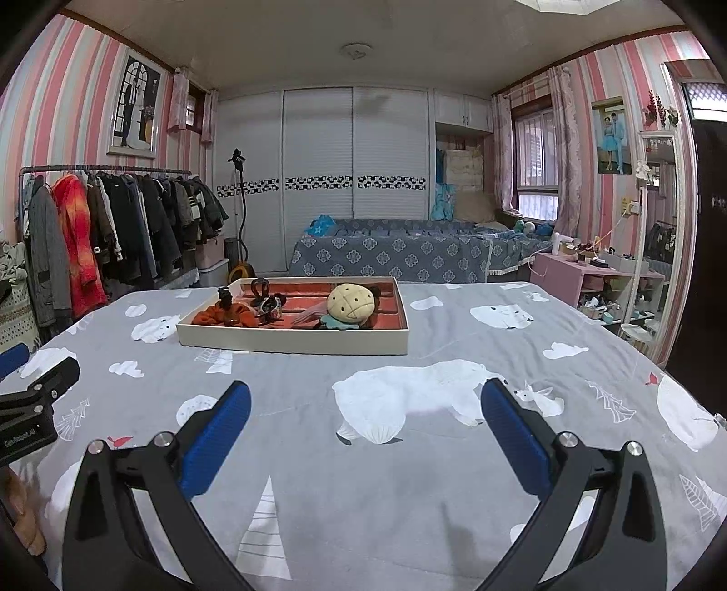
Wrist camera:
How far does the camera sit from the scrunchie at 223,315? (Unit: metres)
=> 0.38
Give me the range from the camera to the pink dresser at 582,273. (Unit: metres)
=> 1.30
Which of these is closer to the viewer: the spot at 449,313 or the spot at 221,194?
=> spot at 449,313
